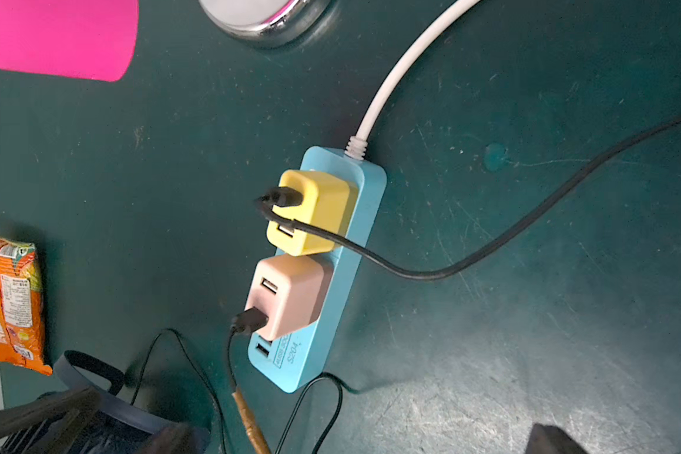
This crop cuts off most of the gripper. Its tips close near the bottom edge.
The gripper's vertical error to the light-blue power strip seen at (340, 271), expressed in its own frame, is 6 cm down.
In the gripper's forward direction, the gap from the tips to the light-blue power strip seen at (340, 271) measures 16 cm.
